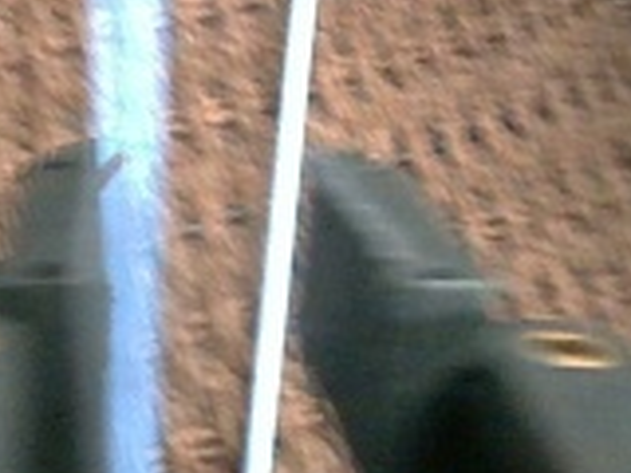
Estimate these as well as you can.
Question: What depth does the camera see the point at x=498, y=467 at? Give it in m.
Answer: 0.076 meters

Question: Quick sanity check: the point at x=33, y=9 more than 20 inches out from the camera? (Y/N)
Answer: N

